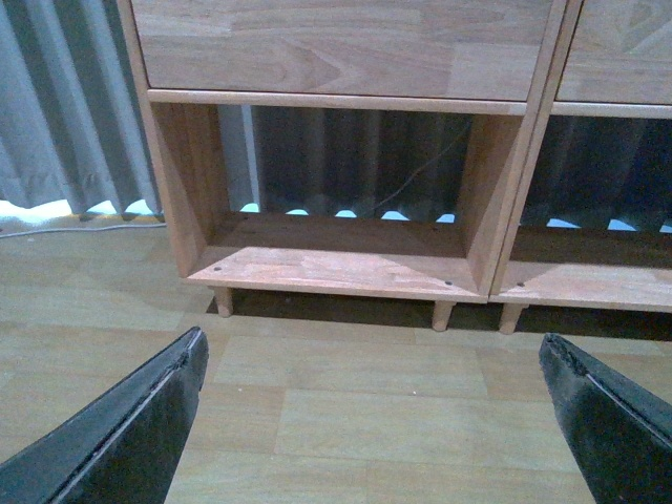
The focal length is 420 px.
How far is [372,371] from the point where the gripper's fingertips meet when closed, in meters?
0.710

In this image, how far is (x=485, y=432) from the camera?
0.680 metres

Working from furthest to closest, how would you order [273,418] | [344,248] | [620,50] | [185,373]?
[344,248] → [273,418] → [620,50] → [185,373]

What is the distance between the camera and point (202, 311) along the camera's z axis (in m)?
0.908

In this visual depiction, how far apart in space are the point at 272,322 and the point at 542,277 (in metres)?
0.554

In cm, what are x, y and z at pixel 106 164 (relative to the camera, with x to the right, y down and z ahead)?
(-57.0, -23.3, 103.5)

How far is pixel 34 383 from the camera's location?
0.746 meters

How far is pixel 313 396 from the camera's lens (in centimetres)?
73.5

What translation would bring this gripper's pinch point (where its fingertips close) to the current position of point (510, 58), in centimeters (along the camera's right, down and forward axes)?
(22.6, -28.9, 45.5)

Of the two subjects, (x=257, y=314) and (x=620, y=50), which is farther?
(x=257, y=314)

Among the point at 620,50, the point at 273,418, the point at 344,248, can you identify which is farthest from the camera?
the point at 344,248

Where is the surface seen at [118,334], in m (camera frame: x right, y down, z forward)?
(-0.442, 0.155, 0.847)

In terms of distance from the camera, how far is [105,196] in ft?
3.619

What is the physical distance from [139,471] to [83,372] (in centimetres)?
83.2

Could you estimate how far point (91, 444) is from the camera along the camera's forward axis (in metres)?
0.064

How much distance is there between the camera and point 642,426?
0.237 feet

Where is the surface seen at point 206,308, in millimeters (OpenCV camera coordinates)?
(-283, 110, 917)

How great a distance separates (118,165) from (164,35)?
57.3 centimetres

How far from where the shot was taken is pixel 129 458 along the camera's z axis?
71 millimetres

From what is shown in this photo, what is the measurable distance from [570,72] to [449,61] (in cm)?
16.5

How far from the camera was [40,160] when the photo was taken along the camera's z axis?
1.067 meters

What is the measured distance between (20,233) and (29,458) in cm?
133.0

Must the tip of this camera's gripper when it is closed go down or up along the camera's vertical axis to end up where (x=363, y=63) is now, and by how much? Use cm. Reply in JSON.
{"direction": "up", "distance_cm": 28.9}

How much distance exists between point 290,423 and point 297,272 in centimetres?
28.8

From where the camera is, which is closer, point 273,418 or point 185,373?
point 185,373

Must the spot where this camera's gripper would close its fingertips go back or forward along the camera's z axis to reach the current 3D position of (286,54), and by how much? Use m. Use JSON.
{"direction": "forward", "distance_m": 0.475}

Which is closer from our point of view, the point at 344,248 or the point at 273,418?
the point at 273,418
